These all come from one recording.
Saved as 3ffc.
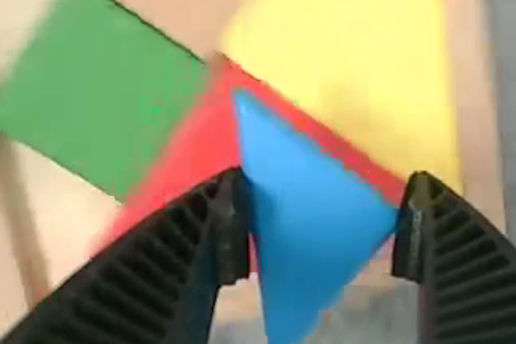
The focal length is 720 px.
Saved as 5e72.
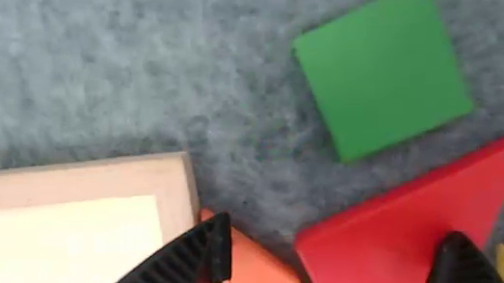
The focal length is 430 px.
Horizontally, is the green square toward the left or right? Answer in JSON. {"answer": "right"}
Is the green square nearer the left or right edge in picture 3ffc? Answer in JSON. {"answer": "left"}
